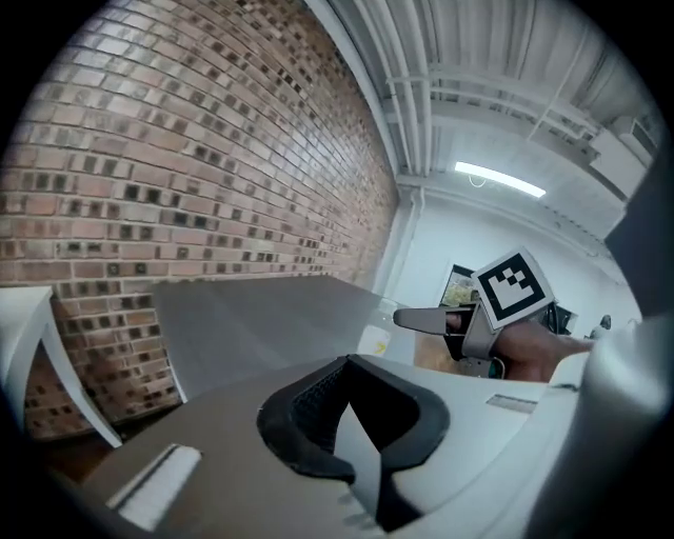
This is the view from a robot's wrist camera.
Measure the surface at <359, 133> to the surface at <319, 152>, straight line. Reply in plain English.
Between the surface at <359, 133> and the surface at <319, 152>, the distance is 582 mm.

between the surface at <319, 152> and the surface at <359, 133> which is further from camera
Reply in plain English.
Depth comparison of the surface at <319, 152> and the surface at <359, 133>: the farther is the surface at <359, 133>.

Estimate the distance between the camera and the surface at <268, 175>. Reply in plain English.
Looking through the camera, the surface at <268, 175> is about 634 mm away.

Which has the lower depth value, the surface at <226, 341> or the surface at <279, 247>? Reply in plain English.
In the comparison between the surface at <226, 341> and the surface at <279, 247>, the closer to the camera is the surface at <226, 341>.

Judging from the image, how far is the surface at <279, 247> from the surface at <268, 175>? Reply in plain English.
Straight-line distance, the surface at <279, 247> to the surface at <268, 175>: 385 mm.

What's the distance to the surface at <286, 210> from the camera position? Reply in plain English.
In this image, the depth of the surface at <286, 210> is roughly 808 mm.

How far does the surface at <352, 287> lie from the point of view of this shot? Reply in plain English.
The surface at <352, 287> appears at a camera distance of 1187 mm.

